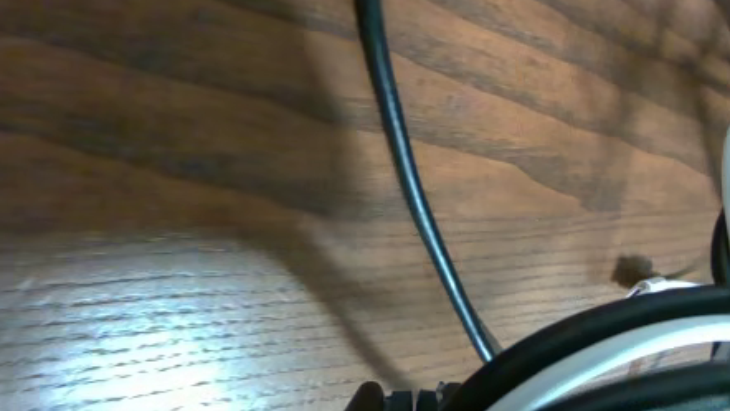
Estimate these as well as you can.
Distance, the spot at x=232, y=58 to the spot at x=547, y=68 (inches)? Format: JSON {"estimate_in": 3.1}
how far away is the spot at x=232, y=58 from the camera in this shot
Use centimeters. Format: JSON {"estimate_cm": 9.7}
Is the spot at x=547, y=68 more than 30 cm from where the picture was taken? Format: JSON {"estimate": false}
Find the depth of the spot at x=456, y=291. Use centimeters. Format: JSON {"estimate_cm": 13.8}
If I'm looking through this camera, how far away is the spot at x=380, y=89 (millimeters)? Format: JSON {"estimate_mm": 111}
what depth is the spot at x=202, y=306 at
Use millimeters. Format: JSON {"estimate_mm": 108}
